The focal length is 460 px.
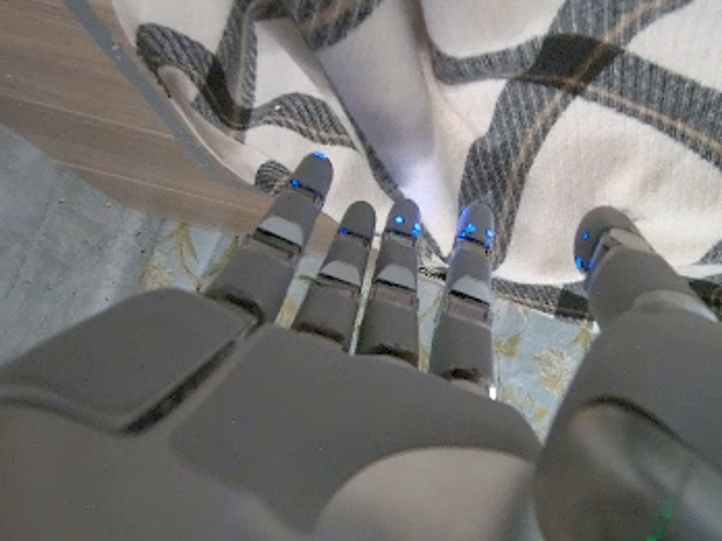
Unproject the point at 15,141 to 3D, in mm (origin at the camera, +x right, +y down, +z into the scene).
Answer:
(-367, -131, 561)

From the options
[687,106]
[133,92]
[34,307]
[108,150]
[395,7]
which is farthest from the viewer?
[34,307]

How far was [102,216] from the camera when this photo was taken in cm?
73.9

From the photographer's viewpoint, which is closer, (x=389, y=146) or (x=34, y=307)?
(x=389, y=146)

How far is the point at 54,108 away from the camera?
0.455 meters

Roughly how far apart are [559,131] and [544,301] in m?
0.231

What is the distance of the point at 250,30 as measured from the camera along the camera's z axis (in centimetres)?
23.9

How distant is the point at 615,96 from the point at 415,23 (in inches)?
4.37

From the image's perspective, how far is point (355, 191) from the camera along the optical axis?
36.3 cm

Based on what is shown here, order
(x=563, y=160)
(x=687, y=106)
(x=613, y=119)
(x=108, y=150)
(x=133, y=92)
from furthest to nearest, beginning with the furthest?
(x=108, y=150), (x=133, y=92), (x=563, y=160), (x=613, y=119), (x=687, y=106)

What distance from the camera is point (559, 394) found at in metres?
0.722

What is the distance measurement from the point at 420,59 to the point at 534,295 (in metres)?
0.303

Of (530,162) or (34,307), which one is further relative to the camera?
(34,307)

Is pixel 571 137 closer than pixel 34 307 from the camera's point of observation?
Yes

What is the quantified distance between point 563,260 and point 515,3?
0.156 meters

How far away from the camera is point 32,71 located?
39.1cm

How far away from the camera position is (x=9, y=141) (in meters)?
0.552

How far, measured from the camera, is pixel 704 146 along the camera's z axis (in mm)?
219

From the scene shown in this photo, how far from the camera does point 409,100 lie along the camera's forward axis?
0.671ft

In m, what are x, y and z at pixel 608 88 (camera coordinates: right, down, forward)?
(0.124, -0.084, 0.210)

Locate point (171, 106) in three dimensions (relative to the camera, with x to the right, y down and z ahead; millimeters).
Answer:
(-144, -119, 383)

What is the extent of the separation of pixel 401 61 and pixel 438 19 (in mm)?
22

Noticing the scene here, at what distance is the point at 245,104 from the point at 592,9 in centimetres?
20.7
